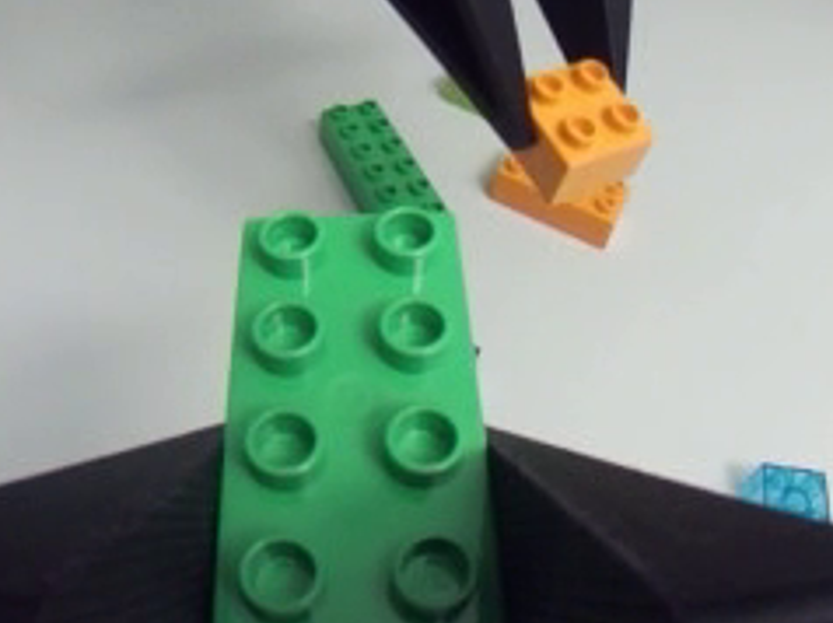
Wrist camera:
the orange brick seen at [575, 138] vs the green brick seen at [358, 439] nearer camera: green brick
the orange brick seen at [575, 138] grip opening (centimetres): 3.2
